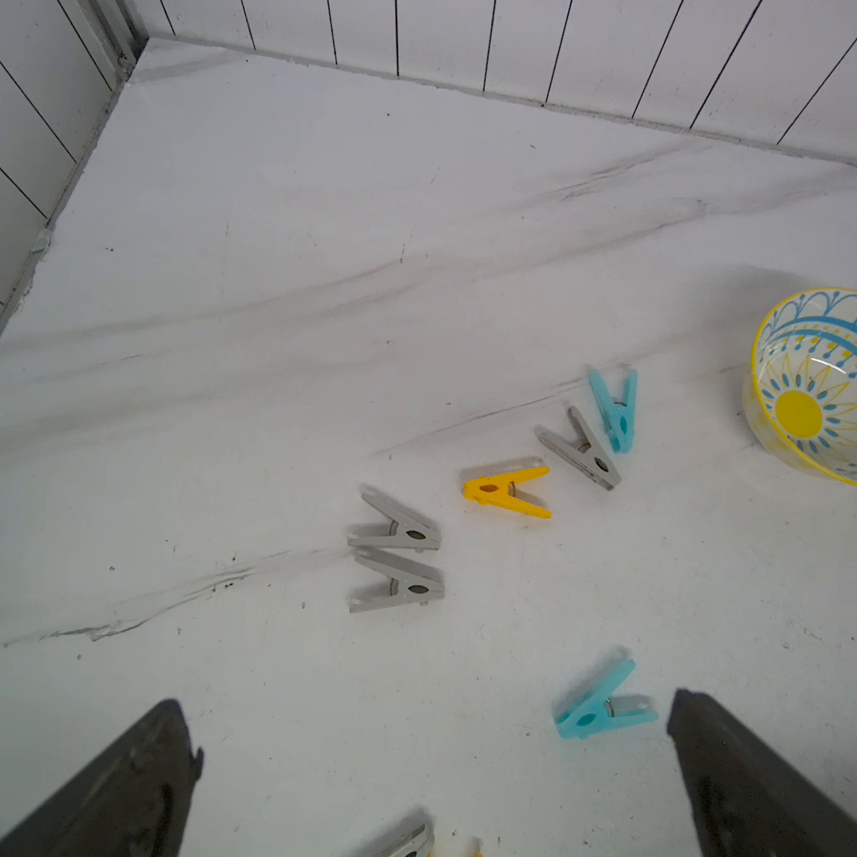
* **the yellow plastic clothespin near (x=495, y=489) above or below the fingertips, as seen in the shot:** above
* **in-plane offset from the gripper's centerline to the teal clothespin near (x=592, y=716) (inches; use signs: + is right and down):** 3.8, 6.4
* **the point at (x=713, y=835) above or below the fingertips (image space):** below
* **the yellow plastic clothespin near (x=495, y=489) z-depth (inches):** 12.1
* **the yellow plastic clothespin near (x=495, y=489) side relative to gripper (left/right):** right
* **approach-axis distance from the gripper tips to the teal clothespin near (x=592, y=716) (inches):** 4.5
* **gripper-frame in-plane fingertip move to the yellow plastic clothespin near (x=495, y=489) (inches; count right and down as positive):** 1.9, 3.1
